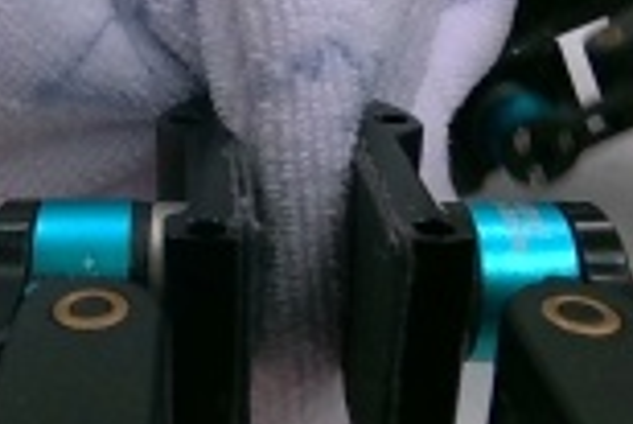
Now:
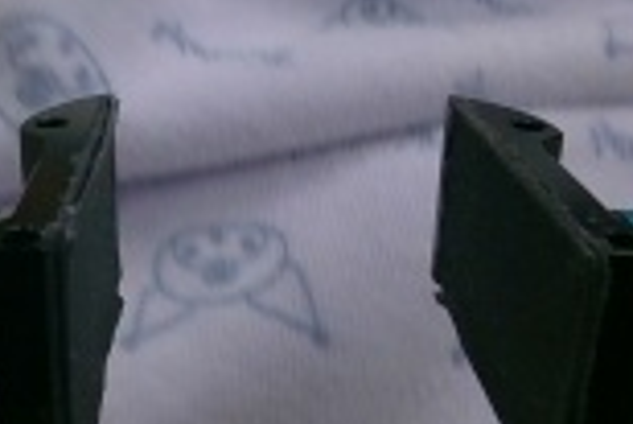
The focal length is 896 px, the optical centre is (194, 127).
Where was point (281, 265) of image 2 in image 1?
hidden
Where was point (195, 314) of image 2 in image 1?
out of view
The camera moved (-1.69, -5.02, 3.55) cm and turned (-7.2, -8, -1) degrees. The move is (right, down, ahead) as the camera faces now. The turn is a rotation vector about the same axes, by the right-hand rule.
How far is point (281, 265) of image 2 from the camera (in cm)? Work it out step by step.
Match in image 1: hidden, so can't triangulate
Estimated depth ~ 16.6 cm
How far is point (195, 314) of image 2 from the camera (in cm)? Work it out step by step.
Match in image 1: out of view, so can't triangulate
Estimated depth ~ 15.9 cm
